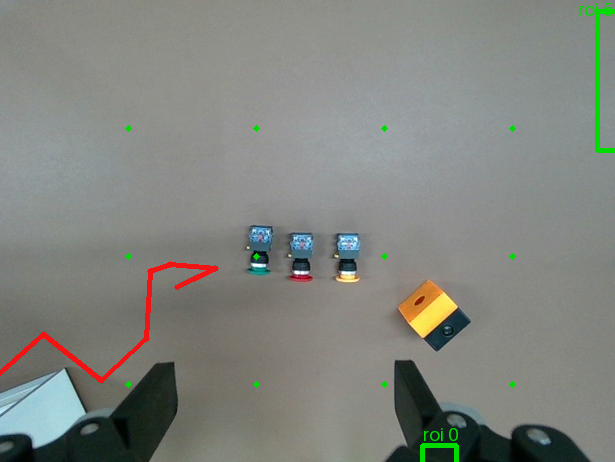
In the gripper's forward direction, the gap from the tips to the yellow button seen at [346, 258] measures 17 in.
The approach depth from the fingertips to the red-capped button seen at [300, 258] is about 17 in.
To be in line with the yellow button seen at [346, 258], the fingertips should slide 3 in right.
